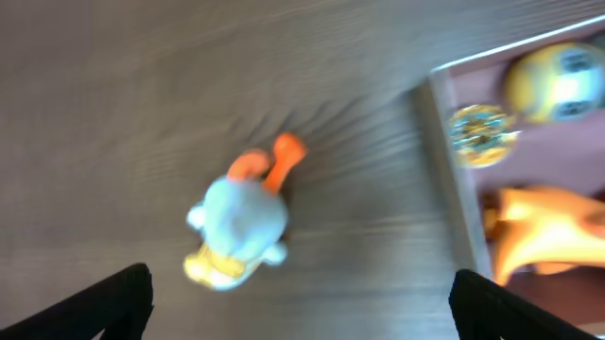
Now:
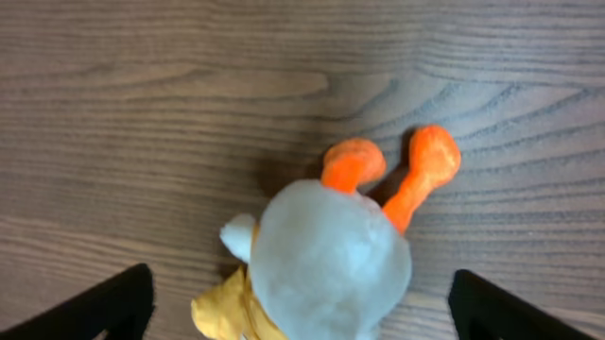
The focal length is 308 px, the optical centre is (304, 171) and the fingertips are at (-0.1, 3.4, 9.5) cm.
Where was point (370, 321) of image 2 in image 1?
[260, 234]
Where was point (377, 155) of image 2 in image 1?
[261, 155]
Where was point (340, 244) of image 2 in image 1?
[233, 206]
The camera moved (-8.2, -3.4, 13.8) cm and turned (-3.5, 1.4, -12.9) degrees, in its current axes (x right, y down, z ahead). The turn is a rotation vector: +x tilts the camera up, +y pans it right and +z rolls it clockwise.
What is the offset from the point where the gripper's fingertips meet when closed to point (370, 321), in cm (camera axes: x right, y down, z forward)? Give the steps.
In image 1: (260, 234)
Lens distortion: small
Corrected for the turn = (260, 234) rotated by (3.5, -1.4, 12.9) degrees = (242, 203)
Shift in x = 242 - 370 = -128 px
Pixels from centre = 242 - 304 = -62 px
Depth = (focal length · move right - pixels from centre · move ahead) / shift = (308 · (-8.2) - (-62) · 13.8) / (-128) = (-2525.6 - (-855.6)) / (-128) = -1670 / (-128) = 13.0 cm
Right of the camera = (x - centre x) · depth / focal length = (370 - 304) · 13.0 / 308 = 2.8 cm
Down from the camera = (y - centre y) · depth / focal length = (321 - 171) · 13.0 / 308 = 6.3 cm
From the fingertips = (right, down, depth) - fingertips = (2.8, 6.3, 13.0) - (-0.1, 3.4, 9.5) = (2.9, 2.9, 3.5) cm
If I closed now, would that point be between the fingertips? no
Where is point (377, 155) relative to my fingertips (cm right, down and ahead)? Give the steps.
In image 1: (261, 155)
Lens distortion: small
Corrected for the turn = (261, 155) rotated by (3.5, -1.4, 12.9) degrees = (260, 126)
Shift in x = 260 - 377 = -117 px
Pixels from centre = 260 - 304 = -44 px
Depth = (focal length · move right - pixels from centre · move ahead) / shift = (308 · (-8.2) - (-44) · 13.8) / (-117) = (-2525.6 - (-607.2)) / (-117) = -1918.4 / (-117) = 16.4 cm
Right of the camera = (x - centre x) · depth / focal length = (377 - 304) · 16.4 / 308 = 3.9 cm
Down from the camera = (y - centre y) · depth / focal length = (155 - 171) · 16.4 / 308 = -0.9 cm
From the fingertips = (right, down, depth) - fingertips = (3.9, -0.9, 16.4) - (-0.1, 3.4, 9.5) = (4.0, -4.3, 6.9) cm
If I closed now, would that point be between the fingertips? no
